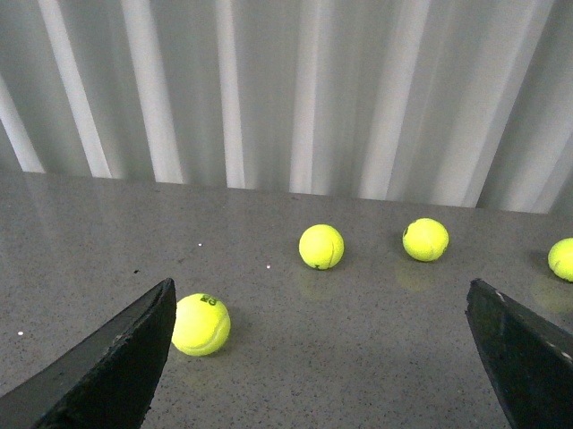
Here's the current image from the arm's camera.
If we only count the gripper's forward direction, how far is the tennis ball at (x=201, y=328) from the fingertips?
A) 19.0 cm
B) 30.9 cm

A)

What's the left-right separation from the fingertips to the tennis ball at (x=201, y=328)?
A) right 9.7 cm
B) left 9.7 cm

B)

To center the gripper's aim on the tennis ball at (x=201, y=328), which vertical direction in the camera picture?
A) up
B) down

B)

